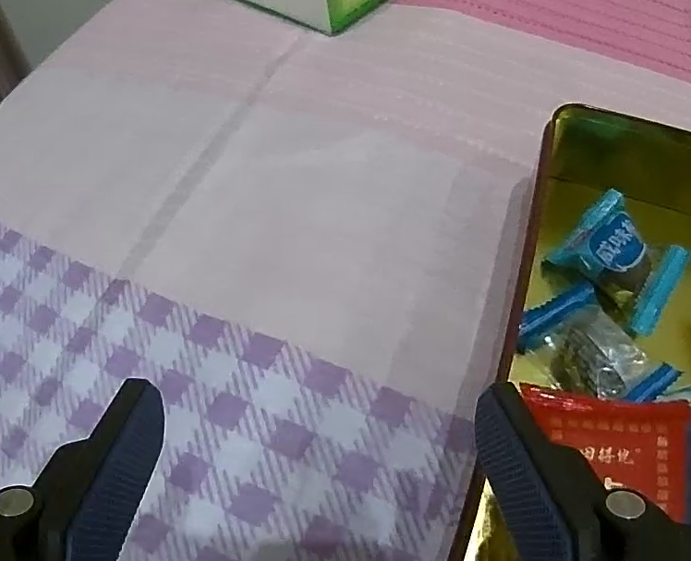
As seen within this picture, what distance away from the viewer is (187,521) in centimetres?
17.9

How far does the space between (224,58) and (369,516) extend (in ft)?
0.865

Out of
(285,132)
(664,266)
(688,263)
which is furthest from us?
(285,132)

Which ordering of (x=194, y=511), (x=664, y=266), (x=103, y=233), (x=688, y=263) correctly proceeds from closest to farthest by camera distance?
(x=194, y=511), (x=664, y=266), (x=688, y=263), (x=103, y=233)

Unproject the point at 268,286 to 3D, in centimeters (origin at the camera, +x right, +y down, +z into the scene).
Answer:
(-3.1, 0.2, 22.9)

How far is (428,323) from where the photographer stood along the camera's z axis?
8.58 inches

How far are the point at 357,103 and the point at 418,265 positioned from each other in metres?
0.106

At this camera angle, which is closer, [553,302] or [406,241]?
[553,302]

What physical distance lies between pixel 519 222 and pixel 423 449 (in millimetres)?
110

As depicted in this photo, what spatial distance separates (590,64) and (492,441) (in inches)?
11.09

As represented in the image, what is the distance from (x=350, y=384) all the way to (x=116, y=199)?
0.485 ft

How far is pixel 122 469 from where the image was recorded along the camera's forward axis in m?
0.088

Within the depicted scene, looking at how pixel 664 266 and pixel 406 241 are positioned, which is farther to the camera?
pixel 406 241

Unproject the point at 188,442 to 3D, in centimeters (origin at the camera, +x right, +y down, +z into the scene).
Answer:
(-5.6, 5.9, 19.5)

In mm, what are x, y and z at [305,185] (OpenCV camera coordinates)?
(-18, -44, 258)

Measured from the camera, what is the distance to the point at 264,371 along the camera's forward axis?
20.8 centimetres

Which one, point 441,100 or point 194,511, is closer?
point 194,511

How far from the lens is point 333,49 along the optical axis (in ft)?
1.036

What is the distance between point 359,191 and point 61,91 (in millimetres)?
210

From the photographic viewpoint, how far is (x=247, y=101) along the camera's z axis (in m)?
0.294

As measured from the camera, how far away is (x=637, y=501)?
75mm

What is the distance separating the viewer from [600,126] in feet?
0.702

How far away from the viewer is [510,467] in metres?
0.094
